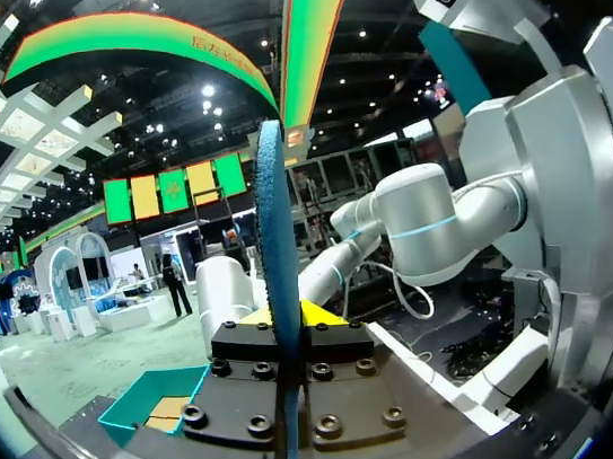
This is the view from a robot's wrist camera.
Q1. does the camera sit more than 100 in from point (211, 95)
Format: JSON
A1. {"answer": true}

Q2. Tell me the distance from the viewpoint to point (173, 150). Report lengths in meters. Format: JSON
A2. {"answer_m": 6.145}

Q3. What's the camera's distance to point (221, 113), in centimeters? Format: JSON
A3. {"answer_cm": 554.0}

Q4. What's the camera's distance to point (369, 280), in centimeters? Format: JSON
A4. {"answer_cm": 271.2}

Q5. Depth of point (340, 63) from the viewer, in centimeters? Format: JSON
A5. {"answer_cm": 489.6}

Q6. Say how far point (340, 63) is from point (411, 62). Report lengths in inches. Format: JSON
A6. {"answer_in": 90.7}

